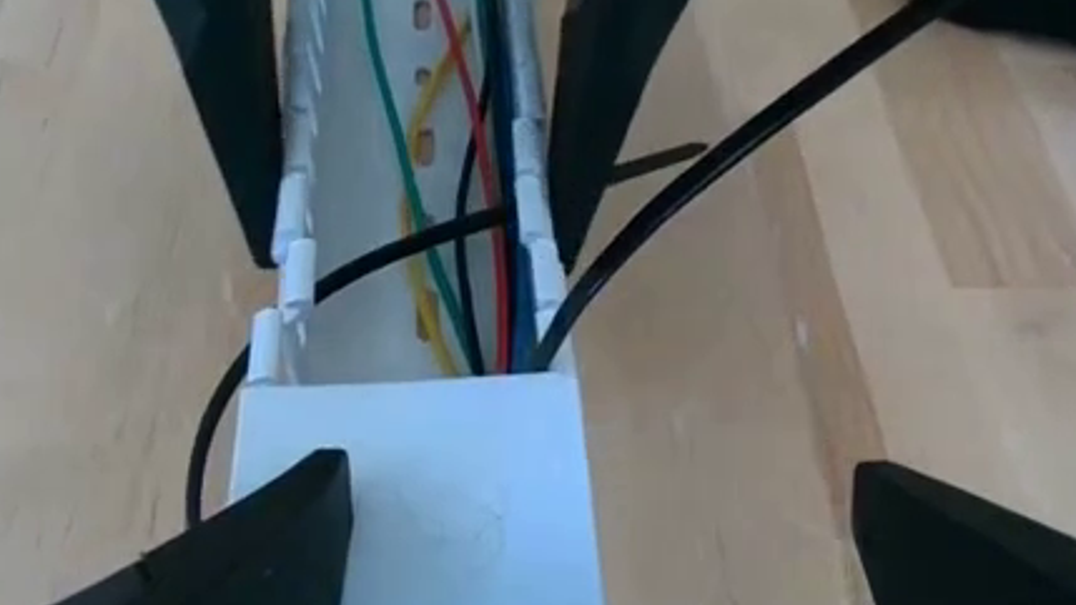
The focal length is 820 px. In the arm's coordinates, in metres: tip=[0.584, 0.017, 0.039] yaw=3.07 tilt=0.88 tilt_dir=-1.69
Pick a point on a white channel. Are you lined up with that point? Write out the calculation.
White channel: pixel (435, 573)
Spot straight below the gripper: (581, 599)
Error right in the image ≈ -0.023 m
Error up in the image ≈ -0.012 m, after correcting for the viewing angle (in raw pixels, the point is above the landing spot)
Image right, in the arm's axes = (cos(yaw), sin(yaw)) = (cos(3.07), sin(3.07)) = (-0.997, 0.072)
Image up, in the arm's axes = (-sin(yaw), cos(yaw)) = (-0.072, -0.997)
Move = error right × image right + error up × image up = -0.023 × (-0.997, 0.072) + (-0.012) × (-0.072, -0.997) = (0.024, 0.010) m
Goal = tip + move = (0.584, 0.017) + (0.024, 0.010) = (0.608, 0.027) m
Distance to move = √(0.024² + 0.010²) = 0.026 m
Lined up (within 0.02 m)? 0.026 ≥ 0.02, so no
